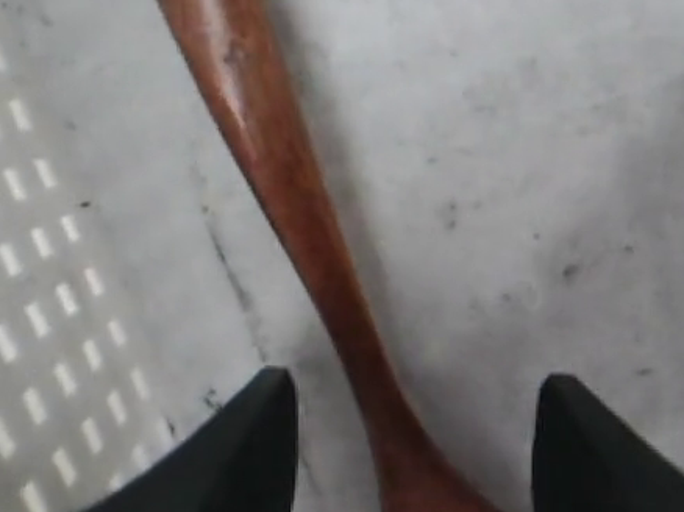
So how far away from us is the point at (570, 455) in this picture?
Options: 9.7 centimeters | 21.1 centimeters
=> 9.7 centimeters
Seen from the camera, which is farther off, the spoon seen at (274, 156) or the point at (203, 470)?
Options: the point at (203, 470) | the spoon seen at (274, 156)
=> the spoon seen at (274, 156)
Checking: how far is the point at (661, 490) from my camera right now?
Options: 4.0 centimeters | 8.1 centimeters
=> 8.1 centimeters
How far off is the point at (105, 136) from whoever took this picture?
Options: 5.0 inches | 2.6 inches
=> 5.0 inches
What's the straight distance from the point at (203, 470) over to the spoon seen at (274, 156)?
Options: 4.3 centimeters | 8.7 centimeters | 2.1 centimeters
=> 4.3 centimeters
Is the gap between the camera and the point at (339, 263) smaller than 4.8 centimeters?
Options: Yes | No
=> No
